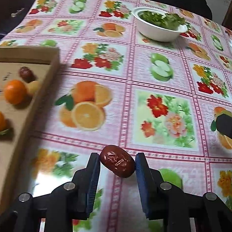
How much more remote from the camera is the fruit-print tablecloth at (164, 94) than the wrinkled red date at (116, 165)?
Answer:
13.1 centimetres
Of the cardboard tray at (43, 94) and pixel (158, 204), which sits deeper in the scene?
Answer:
The cardboard tray at (43, 94)
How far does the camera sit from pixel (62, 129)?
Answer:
18.9 centimetres
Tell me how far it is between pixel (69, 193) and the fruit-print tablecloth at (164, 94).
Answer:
21.9 centimetres
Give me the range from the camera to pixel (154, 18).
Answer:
32.2 centimetres
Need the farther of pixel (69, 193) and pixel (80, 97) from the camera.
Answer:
Pixel (80, 97)
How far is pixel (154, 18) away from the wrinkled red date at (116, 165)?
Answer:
36.5 centimetres
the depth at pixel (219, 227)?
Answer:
4.0 centimetres
